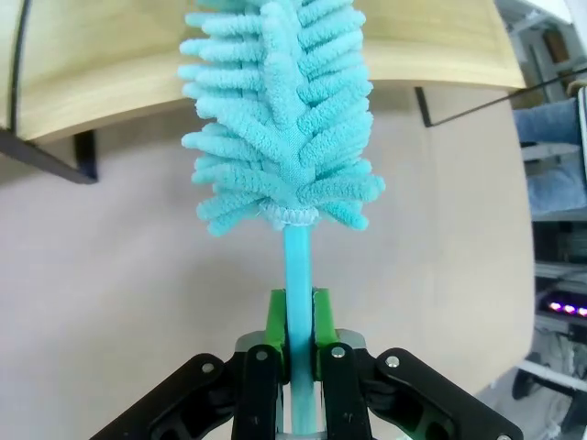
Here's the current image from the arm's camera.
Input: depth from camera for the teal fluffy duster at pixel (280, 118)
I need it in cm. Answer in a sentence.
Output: The photo places the teal fluffy duster at pixel (280, 118) at a depth of 10.7 cm.
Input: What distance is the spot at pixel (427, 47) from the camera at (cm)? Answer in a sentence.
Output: The z-distance from the camera to the spot at pixel (427, 47) is 20.7 cm.
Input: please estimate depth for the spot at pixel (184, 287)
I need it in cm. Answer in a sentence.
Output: The camera sees the spot at pixel (184, 287) at a depth of 31.4 cm.
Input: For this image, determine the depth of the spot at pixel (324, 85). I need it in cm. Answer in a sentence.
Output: Looking through the camera, the spot at pixel (324, 85) is about 10.9 cm away.
